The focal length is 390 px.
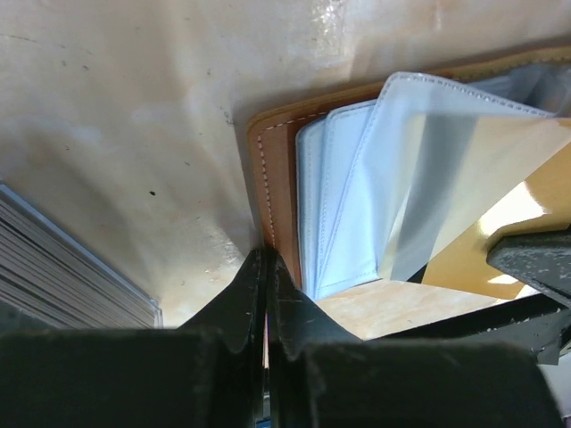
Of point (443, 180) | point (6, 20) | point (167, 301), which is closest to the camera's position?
point (6, 20)

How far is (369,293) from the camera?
19.7cm

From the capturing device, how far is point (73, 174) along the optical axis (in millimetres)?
101

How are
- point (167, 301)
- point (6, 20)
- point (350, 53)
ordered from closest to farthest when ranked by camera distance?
1. point (6, 20)
2. point (350, 53)
3. point (167, 301)

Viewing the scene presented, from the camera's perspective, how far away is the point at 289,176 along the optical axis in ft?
0.39

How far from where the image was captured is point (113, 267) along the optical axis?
0.433 feet

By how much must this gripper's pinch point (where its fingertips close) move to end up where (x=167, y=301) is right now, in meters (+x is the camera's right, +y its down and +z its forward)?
(-0.041, 0.017, 0.007)

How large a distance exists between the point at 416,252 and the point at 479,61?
7.0 cm

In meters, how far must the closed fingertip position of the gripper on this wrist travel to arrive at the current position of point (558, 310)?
0.26

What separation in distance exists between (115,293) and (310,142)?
82 mm

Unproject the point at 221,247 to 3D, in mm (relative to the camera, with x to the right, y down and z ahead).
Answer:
(-23, 12, 140)

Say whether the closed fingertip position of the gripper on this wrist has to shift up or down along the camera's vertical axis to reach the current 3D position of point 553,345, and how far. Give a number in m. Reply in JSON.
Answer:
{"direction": "down", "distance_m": 0.093}

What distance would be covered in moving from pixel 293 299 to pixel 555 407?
0.07 m

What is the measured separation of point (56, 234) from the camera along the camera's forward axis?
0.357 ft

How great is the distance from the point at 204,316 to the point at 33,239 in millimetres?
54

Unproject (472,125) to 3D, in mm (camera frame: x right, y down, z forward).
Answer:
(52, -25, 109)

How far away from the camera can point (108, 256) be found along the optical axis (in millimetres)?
127

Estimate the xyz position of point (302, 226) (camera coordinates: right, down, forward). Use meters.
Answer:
(0.006, 0.004, 0.133)

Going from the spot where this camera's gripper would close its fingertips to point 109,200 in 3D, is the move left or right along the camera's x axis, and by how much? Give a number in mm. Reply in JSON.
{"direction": "left", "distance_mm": 44}

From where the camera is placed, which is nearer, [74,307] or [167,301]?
[74,307]

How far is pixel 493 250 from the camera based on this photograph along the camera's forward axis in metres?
0.14

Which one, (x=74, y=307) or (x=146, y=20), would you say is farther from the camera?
(x=74, y=307)

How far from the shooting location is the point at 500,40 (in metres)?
0.11

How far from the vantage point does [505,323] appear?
0.940 feet

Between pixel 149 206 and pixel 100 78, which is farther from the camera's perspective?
pixel 149 206

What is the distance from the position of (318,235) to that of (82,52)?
0.09 m

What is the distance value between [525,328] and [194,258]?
0.903ft
